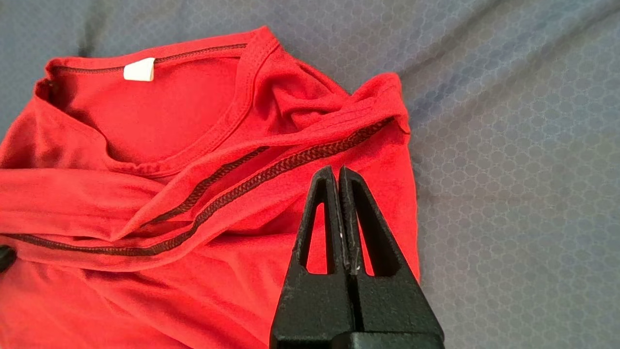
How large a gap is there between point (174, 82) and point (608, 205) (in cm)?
29.4

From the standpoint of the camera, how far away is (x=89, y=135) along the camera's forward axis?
0.261 meters

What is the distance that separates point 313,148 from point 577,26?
0.162 metres

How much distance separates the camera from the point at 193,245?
0.203 meters

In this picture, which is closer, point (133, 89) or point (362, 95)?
point (362, 95)

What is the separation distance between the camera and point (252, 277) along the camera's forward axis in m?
0.198

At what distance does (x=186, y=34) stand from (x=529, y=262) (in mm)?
283

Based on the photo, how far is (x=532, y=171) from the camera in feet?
0.596

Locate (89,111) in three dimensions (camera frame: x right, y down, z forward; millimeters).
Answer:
(-188, -55, 263)

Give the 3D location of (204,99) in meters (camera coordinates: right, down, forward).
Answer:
(-0.079, -0.058, 0.233)

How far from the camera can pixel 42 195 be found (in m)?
0.245

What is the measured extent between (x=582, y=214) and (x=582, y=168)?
27mm

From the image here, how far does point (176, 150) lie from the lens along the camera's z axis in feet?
0.801

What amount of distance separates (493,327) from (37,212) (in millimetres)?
350

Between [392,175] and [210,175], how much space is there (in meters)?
0.115

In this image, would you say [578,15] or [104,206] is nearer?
[578,15]

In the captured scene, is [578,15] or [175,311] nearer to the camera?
[578,15]

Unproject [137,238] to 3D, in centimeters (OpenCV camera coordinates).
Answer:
(-12.6, 4.6, 22.8)

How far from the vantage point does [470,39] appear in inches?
7.29

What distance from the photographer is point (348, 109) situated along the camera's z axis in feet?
0.565

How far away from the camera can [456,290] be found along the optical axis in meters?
0.202
